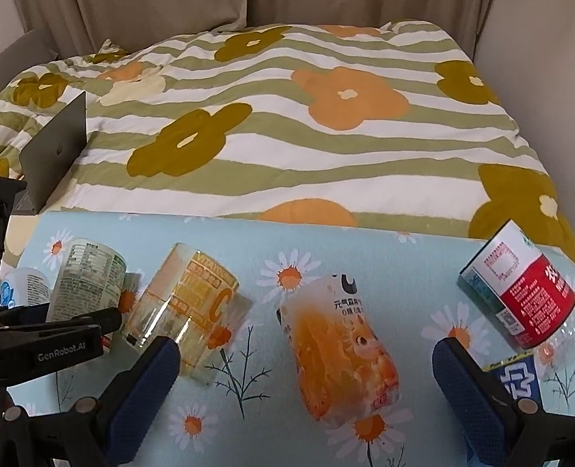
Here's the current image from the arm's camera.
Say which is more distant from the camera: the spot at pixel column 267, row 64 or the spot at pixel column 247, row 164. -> The spot at pixel column 267, row 64 is further away.
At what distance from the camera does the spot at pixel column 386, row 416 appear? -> Its depth is about 178 millimetres.
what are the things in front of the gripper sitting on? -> they're on a light blue surface with a daisy print.
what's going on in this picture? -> a gripper with dark rounded fingertips is reaching over a handful of colorful rounded objects, with striped, flower-patterned fabric behind them.
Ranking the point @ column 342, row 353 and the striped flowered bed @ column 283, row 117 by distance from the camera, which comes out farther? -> The striped flowered bed is the more distant one.
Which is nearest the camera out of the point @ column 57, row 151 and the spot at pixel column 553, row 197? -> That would be the spot at pixel column 553, row 197.
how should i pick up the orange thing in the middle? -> grip it gently across its narrower sides and lift it straight up so you don't crush it or drag the cloth.
